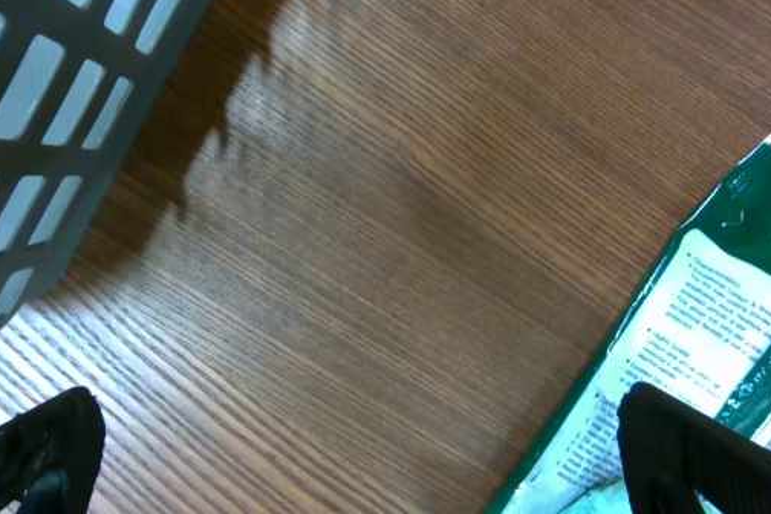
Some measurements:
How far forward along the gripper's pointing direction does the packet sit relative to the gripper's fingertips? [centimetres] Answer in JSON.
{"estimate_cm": 8.9}
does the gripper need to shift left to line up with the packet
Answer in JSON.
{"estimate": false}
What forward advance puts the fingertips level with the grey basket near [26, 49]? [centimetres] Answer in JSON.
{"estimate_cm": 6.2}
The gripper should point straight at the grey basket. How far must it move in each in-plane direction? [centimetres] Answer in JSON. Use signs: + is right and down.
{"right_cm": -8.5, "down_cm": -6.1}
